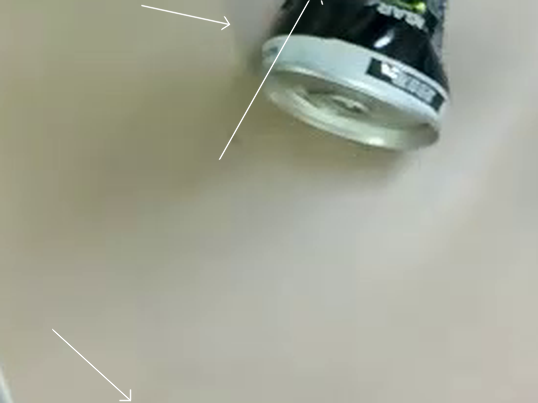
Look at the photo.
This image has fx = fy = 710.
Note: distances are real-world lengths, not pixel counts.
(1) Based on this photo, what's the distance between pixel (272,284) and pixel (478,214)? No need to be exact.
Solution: 0.07 metres.
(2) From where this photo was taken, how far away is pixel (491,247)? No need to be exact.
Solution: 0.22 metres.
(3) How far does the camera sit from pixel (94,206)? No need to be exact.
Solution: 0.22 metres.
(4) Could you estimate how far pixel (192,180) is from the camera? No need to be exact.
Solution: 0.22 metres.
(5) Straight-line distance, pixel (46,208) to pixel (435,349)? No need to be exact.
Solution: 0.13 metres.
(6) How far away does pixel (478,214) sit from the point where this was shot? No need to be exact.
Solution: 0.23 metres.
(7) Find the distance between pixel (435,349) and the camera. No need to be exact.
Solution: 0.22 metres.
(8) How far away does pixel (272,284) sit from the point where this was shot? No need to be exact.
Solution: 0.22 metres.
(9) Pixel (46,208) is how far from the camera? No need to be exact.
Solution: 0.22 metres.
